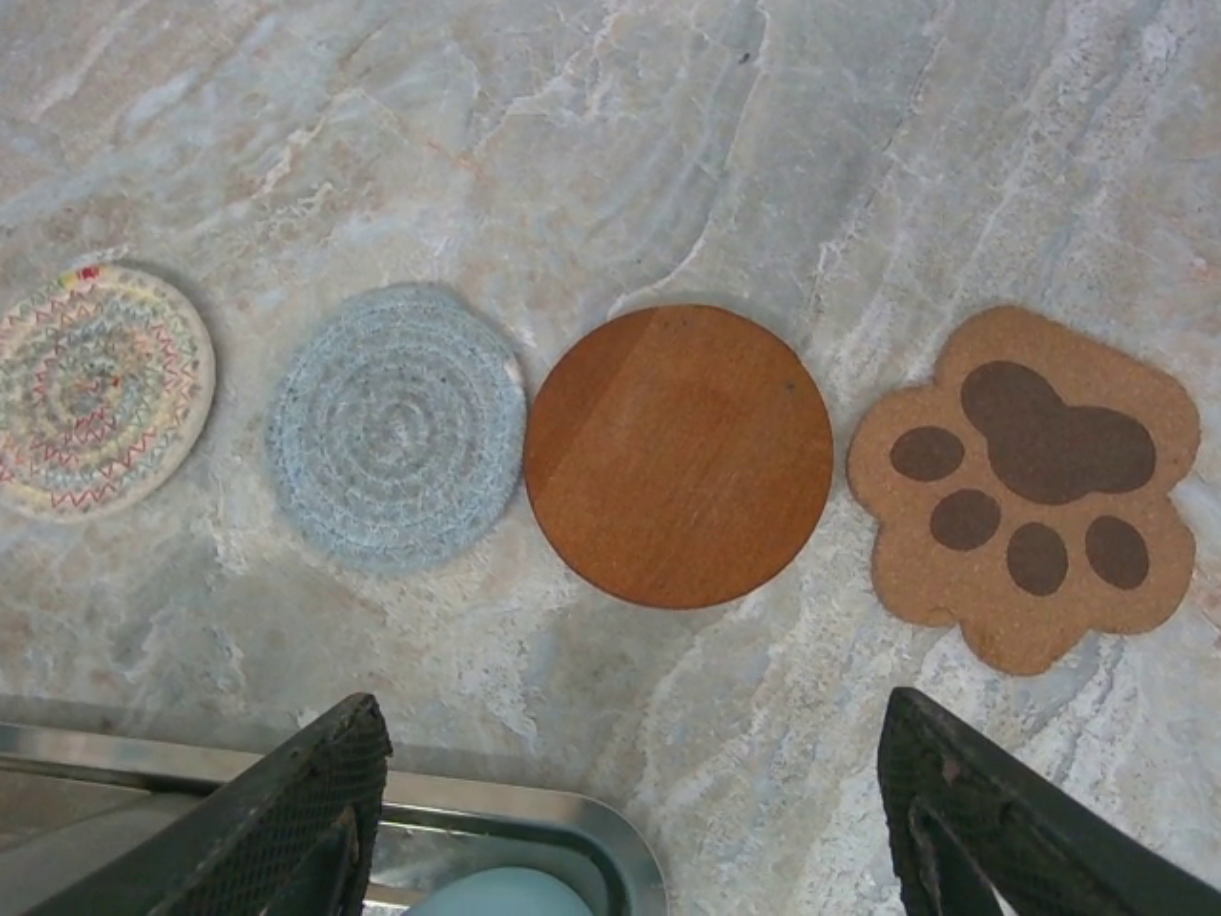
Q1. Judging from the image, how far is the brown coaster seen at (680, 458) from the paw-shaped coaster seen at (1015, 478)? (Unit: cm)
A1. It's about 11.7 centimetres.

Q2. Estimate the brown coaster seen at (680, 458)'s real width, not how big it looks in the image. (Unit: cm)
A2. 10.8 centimetres or so.

